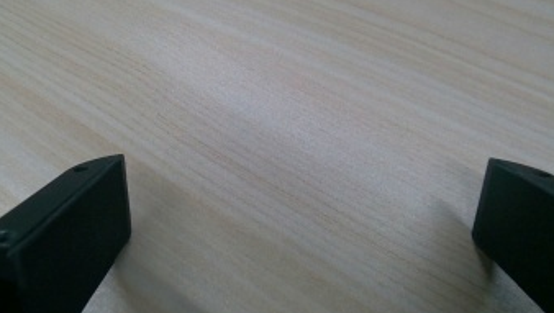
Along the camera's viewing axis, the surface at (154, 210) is 0.102 m out.
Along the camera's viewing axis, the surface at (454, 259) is 0.099 m out.
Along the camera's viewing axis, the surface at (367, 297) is 0.095 m out.
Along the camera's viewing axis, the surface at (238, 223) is 0.101 m out.
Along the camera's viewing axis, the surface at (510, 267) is 0.079 m out.
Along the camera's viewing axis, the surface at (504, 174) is 0.078 m out.
